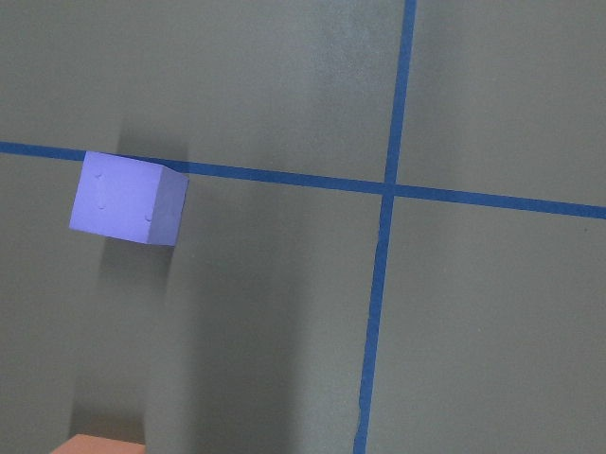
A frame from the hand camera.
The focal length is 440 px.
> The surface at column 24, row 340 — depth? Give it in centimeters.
38.3 centimeters.
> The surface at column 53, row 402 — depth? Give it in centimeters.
37.8 centimeters.
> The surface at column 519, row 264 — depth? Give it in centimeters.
36.7 centimeters.
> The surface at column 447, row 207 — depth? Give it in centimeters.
37.3 centimeters.
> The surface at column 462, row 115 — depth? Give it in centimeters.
37.7 centimeters.
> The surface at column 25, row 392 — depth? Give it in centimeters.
38.0 centimeters.
